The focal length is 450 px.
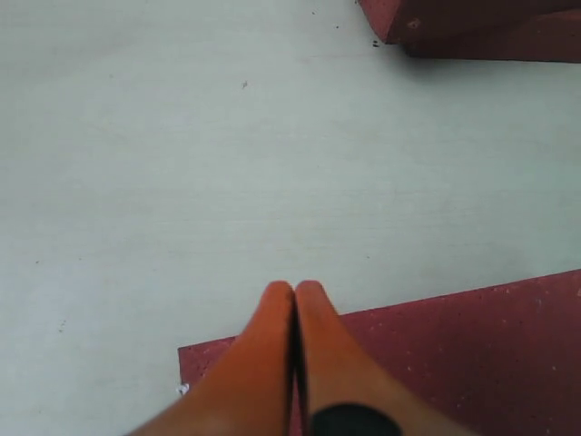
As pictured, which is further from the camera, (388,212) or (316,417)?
(388,212)

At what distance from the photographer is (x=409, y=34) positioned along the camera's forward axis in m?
0.305

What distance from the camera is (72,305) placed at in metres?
0.258

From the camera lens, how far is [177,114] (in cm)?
31.6

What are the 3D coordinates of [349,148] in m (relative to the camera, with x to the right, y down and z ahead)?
(0.045, -0.036, 0.328)

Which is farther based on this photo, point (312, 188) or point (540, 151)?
point (540, 151)

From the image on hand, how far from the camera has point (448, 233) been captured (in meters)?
0.314

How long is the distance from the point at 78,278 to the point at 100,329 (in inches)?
1.30

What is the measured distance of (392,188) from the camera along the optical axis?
0.321 metres

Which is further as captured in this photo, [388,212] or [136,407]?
[388,212]

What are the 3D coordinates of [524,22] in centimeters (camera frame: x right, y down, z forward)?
(17.8, -13.3, 34.2)

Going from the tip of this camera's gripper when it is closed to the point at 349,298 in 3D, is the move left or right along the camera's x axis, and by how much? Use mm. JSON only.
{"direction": "right", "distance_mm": 37}

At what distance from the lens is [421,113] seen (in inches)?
13.80

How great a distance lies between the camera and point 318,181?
314 millimetres

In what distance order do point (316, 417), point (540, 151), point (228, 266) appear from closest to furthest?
1. point (316, 417)
2. point (228, 266)
3. point (540, 151)

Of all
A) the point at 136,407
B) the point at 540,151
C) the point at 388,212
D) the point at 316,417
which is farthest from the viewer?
the point at 540,151

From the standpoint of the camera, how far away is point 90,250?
0.272 meters

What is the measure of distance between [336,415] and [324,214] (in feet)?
0.802

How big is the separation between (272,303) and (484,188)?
277 mm

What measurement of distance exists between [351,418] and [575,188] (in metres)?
0.355

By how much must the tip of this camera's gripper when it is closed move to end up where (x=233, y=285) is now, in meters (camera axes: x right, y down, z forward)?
(-0.036, 0.023, 0.157)

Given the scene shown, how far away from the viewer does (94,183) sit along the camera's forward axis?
28.8 centimetres

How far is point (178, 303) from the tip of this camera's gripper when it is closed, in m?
0.166

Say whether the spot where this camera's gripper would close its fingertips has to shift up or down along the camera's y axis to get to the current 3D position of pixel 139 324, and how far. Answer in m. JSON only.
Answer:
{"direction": "down", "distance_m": 0.042}

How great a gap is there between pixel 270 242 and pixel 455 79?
20.9 centimetres

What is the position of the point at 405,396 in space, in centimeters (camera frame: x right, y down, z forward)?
(1.7, 3.0, 6.7)

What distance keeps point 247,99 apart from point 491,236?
0.201m
